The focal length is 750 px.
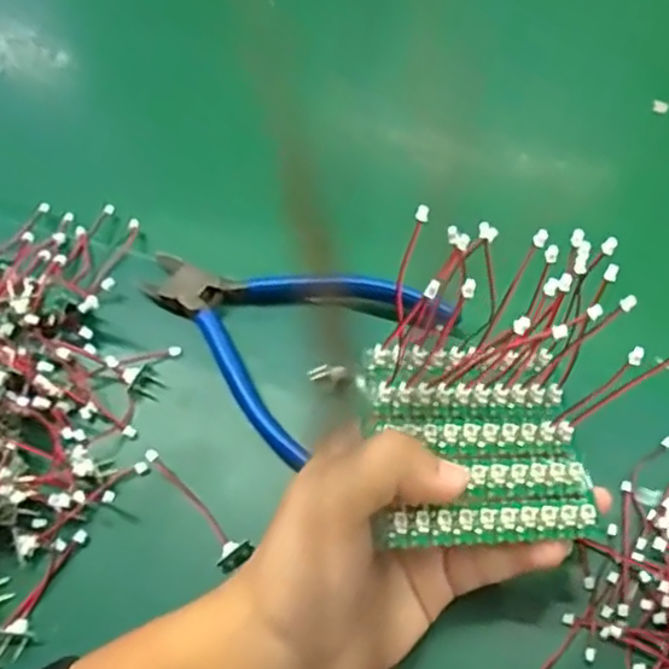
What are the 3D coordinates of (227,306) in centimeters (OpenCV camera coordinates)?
(-4.7, -1.0, 37.1)

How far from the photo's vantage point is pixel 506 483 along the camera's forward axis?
0.841ft

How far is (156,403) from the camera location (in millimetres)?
359

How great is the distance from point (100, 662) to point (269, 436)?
116mm

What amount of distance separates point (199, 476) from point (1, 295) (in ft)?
0.40

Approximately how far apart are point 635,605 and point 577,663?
0.03m

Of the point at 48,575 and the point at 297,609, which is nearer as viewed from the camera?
the point at 297,609

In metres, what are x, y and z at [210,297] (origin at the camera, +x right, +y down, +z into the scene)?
(-0.054, -0.014, 0.369)

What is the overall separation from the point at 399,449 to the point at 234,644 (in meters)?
0.08

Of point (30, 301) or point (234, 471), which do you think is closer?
point (234, 471)

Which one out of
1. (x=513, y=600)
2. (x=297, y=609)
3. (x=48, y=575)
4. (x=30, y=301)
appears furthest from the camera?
(x=30, y=301)

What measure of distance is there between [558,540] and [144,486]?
18.3 cm

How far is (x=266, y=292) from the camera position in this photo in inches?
14.70

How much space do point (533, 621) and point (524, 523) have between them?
63 millimetres

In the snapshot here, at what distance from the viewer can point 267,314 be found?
375mm

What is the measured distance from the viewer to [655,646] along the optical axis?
0.26m

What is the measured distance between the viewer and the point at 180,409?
1.151 ft

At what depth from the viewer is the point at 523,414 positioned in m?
0.28

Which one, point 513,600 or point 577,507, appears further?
point 513,600

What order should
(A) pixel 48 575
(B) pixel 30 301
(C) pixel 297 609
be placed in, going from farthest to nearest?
1. (B) pixel 30 301
2. (A) pixel 48 575
3. (C) pixel 297 609

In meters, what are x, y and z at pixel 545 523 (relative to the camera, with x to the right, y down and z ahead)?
(0.073, 0.065, 0.245)

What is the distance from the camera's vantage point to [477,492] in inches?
10.00

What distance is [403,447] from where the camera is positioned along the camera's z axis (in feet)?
0.78
